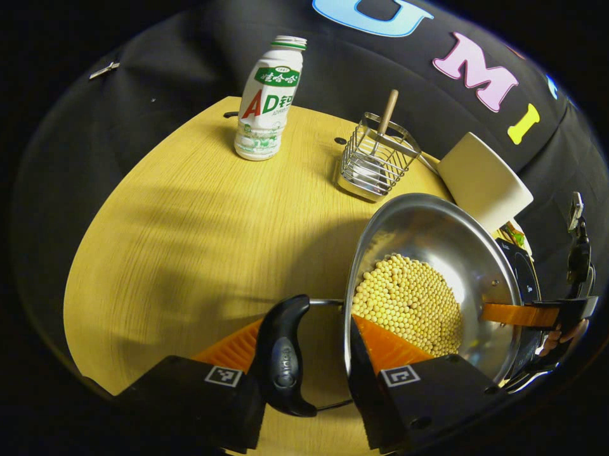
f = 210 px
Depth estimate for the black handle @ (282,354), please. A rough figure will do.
8 centimeters.

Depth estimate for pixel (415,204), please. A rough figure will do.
19 centimeters.

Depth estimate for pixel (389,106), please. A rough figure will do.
23 centimeters.

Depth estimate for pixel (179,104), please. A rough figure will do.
39 centimeters.

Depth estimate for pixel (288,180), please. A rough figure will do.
25 centimeters.

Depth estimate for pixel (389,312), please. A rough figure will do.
17 centimeters.

